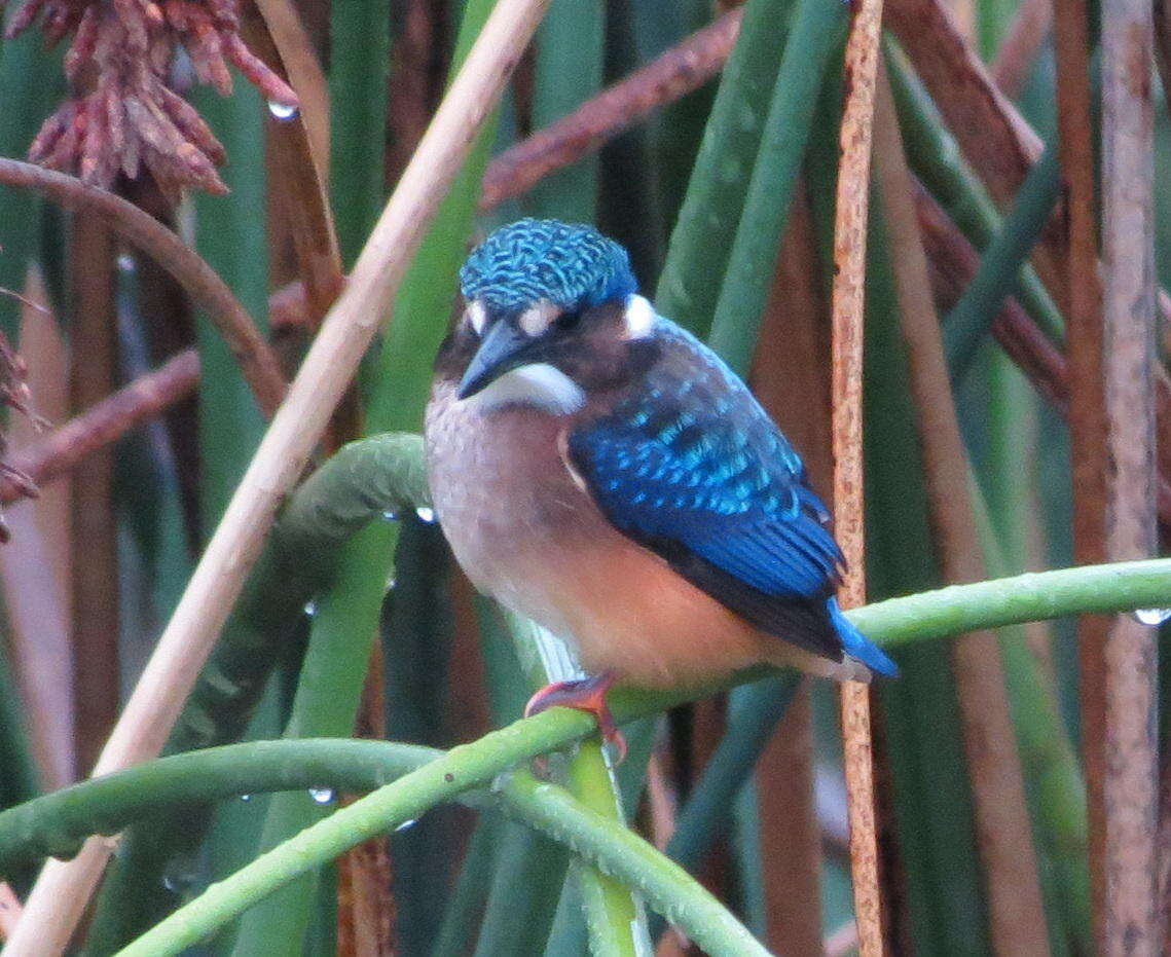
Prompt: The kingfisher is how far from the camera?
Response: Close to 52.6cm.

